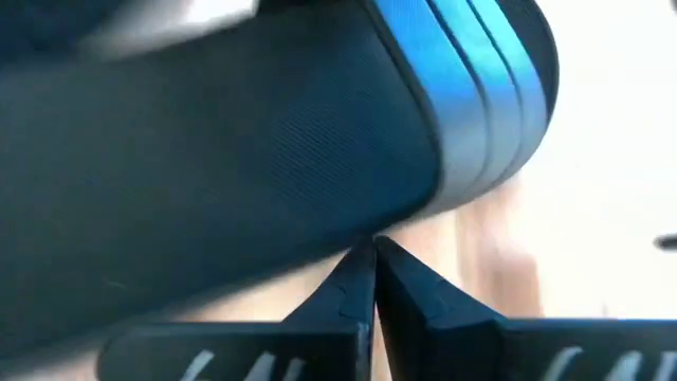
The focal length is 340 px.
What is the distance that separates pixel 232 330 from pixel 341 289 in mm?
36

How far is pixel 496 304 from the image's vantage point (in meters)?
0.154

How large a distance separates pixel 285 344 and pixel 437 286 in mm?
44

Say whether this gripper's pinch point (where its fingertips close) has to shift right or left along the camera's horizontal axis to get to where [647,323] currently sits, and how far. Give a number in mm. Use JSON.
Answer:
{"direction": "right", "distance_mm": 21}

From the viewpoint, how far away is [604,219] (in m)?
0.191

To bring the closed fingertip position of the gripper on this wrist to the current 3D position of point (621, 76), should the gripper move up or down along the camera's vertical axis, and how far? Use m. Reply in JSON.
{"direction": "up", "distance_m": 0.101}

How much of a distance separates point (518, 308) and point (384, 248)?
0.336 ft

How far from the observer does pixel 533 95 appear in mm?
110

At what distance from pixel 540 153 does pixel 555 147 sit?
1.4cm

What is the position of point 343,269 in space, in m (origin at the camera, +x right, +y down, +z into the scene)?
(0.000, 0.018, 0.079)

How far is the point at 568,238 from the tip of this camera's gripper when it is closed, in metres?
0.129

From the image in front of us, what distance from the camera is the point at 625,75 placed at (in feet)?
0.809

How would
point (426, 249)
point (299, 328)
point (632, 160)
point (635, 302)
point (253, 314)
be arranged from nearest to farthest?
1. point (299, 328)
2. point (253, 314)
3. point (426, 249)
4. point (635, 302)
5. point (632, 160)

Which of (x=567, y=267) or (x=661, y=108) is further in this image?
(x=661, y=108)

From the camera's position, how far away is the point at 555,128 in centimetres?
20.4

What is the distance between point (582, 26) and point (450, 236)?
212 mm

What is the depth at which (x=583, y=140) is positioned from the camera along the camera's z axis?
209 millimetres

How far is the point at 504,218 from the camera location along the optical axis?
17.1 cm

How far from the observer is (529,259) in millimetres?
167

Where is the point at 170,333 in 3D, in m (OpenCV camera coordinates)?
(-0.018, 0.015, 0.035)

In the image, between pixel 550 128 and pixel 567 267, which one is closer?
pixel 567 267

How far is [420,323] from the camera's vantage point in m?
0.061

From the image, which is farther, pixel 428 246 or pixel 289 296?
pixel 428 246

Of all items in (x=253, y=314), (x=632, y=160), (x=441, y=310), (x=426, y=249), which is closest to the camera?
(x=441, y=310)

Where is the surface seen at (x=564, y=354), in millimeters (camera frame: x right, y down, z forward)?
(23, 17, 36)

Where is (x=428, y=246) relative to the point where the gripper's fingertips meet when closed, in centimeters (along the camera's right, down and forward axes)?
(2.7, 0.6, 4.4)

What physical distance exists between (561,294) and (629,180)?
0.100 meters
